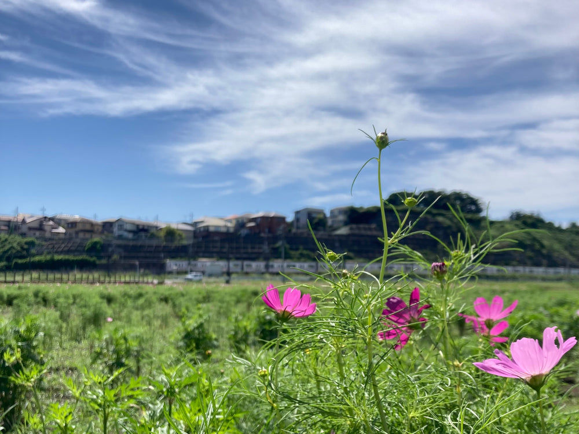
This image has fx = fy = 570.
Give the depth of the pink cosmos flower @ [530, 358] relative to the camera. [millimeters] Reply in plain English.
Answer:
Judging by eye, the pink cosmos flower @ [530, 358] is 460 mm from the camera.
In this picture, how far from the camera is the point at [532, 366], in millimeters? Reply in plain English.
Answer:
Along the camera's viewing axis, the point at [532, 366] is 458 mm out.
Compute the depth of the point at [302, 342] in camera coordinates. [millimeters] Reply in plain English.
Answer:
The distance from the camera to the point at [302, 342] is 507 mm.
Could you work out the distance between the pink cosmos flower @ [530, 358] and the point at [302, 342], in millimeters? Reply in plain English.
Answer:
The actual distance between the pink cosmos flower @ [530, 358] and the point at [302, 342] is close to 187 mm.
